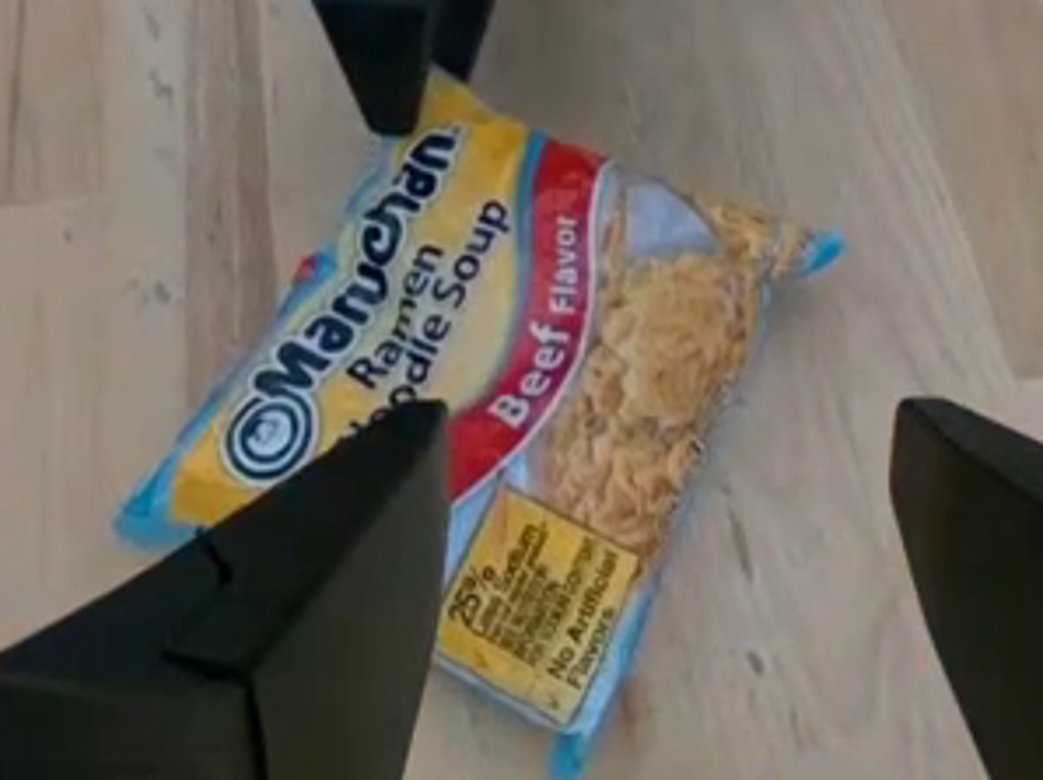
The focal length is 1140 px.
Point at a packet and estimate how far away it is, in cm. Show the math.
Position in the image: (533, 288)
Endpoints: (284, 301), (685, 501)
Span in the image = sqrt((685 - 284)**2 + (501 - 301)**2) = 448 px
Physical span ~ 10.4 cm
Depth = focal length * physical span / span in the image = 1140 * 10.4 / 448 = 26.5 cm
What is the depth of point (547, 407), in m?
0.247
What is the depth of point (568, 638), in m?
0.236
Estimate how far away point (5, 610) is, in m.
0.269
